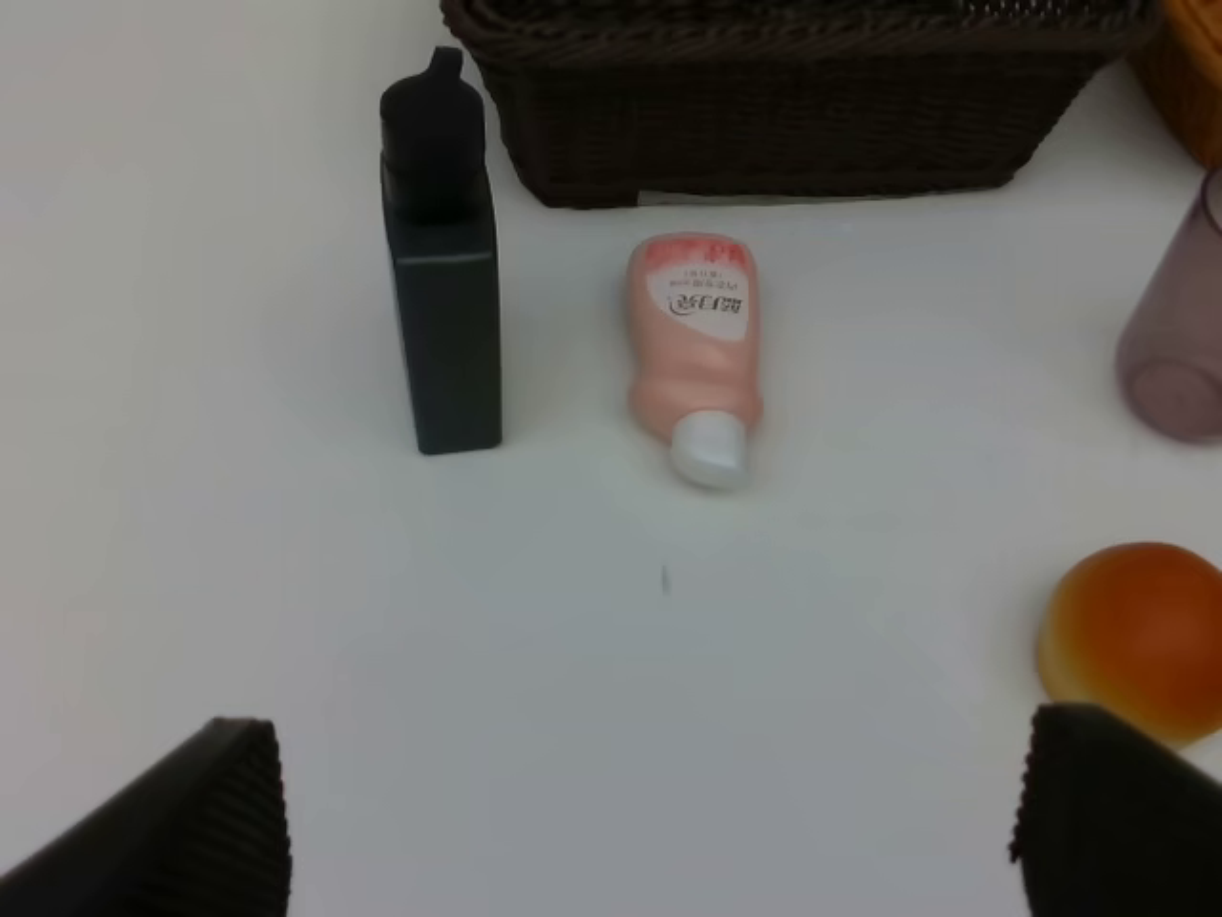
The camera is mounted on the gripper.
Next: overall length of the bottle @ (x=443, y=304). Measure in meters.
0.141

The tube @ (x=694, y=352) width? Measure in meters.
0.048

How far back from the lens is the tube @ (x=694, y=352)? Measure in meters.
0.446

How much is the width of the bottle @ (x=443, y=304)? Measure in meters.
0.033

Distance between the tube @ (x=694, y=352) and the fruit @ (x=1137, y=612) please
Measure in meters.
0.180

